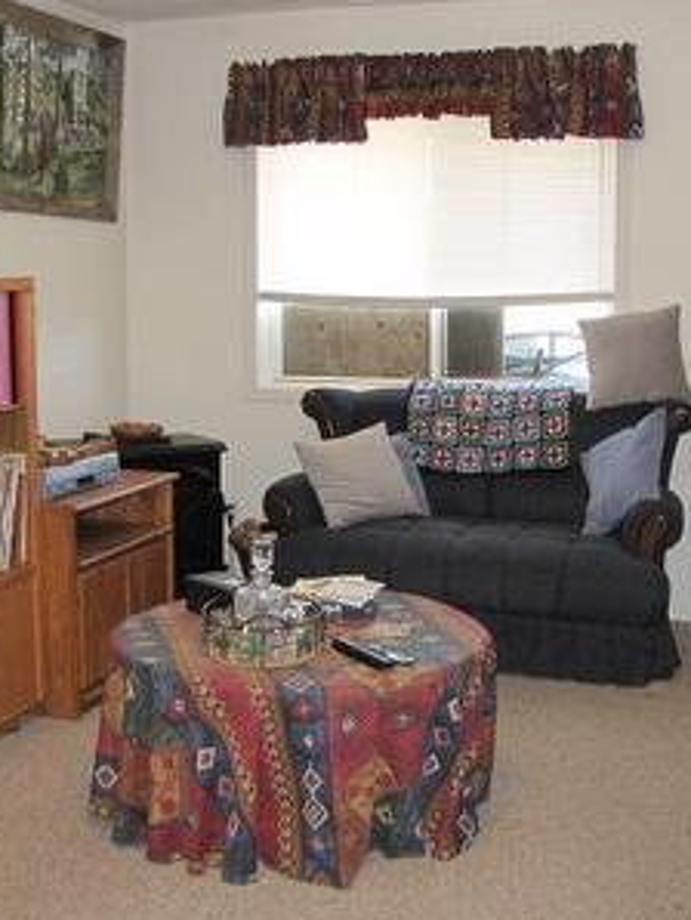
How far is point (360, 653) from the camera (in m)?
3.18
